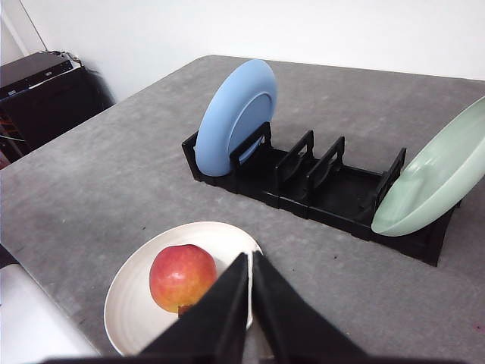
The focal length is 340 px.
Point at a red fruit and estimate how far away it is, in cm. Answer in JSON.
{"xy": [183, 271], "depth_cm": 37.5}
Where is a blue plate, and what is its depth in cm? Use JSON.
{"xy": [243, 102], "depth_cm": 48.1}
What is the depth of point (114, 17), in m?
1.321
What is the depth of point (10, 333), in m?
0.444
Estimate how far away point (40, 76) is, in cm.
155.1
